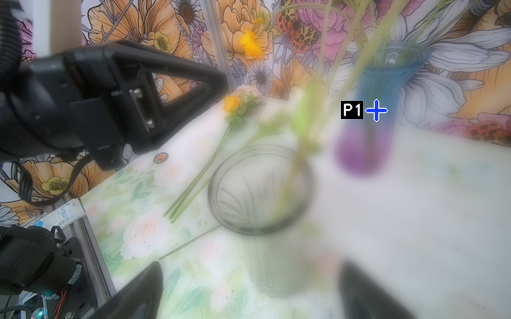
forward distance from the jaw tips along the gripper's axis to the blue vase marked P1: 256 millimetres
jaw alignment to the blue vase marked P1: 223 millimetres to the right, 33 millimetres up
